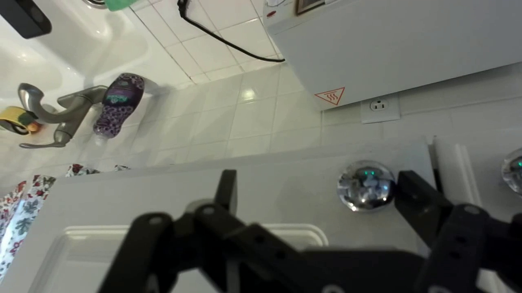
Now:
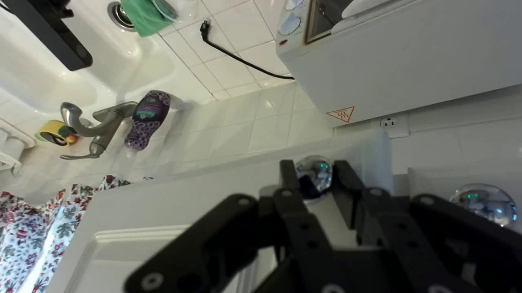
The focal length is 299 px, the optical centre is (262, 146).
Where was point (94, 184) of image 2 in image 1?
[59, 174]
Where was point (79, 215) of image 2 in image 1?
[39, 210]
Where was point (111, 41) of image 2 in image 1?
[76, 19]
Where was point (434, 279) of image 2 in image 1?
on the gripper
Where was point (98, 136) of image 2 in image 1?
[63, 123]
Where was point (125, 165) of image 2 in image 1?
[94, 155]
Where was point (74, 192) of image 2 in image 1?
[36, 184]
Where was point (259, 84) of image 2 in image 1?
[241, 67]
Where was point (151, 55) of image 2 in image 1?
[123, 36]
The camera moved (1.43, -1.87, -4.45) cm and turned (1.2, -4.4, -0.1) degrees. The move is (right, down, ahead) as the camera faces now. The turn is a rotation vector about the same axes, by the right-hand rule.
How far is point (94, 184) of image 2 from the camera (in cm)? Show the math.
Match in image 1: (59, 174)
Lens distortion: small
With the camera's turn undone = (59, 174) rotated by (-1.2, 4.4, 0.1) degrees = (91, 179)
Disparity in y = 179 - 184 = -5 px, too small to triangulate
Estimated depth ≈ 105.1 cm
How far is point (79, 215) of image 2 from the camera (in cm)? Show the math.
Match in image 1: (39, 210)
Lens distortion: small
With the camera's turn undone = (39, 210) rotated by (-1.2, 4.4, 0.1) degrees = (72, 213)
Disparity in x = 72 - 79 = -7 px, too small to triangulate
Estimated depth ≈ 86.4 cm
